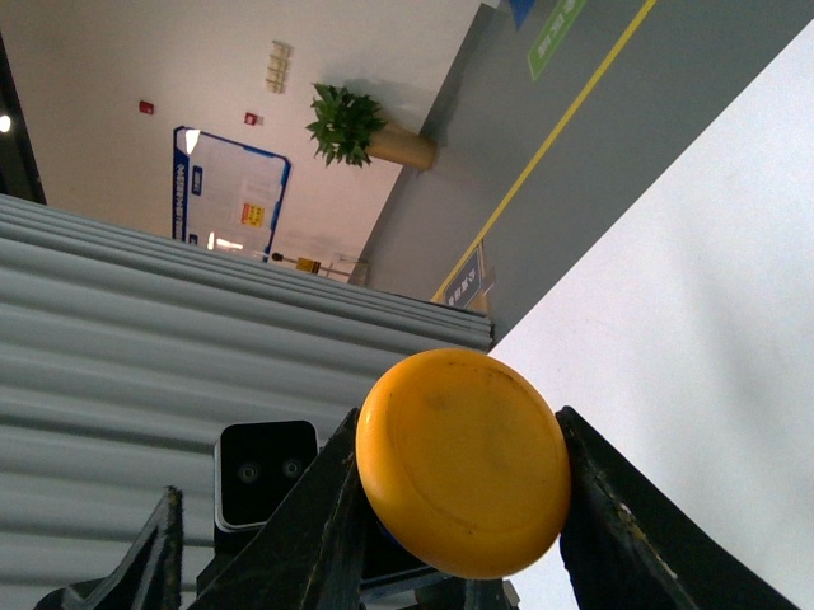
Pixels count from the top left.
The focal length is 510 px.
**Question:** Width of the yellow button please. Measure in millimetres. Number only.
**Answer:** 33

